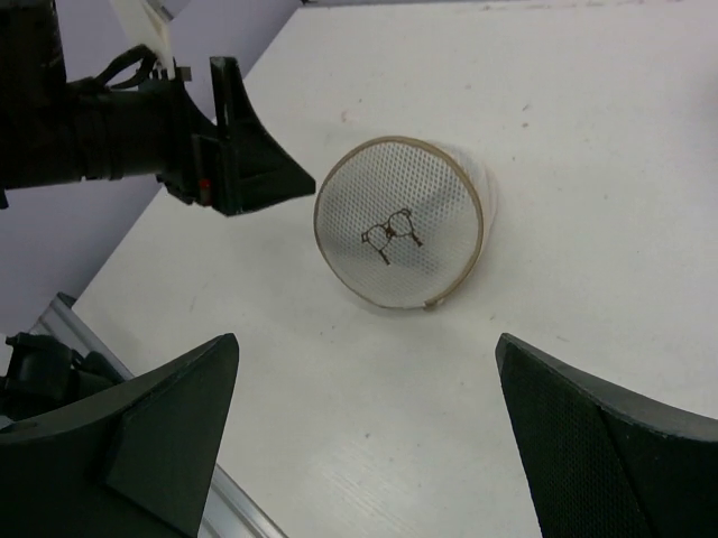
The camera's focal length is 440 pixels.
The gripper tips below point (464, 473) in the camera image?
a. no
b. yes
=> a.
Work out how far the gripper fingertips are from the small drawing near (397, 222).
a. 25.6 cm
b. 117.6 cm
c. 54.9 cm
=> a.
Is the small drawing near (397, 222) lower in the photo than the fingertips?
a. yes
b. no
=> b.
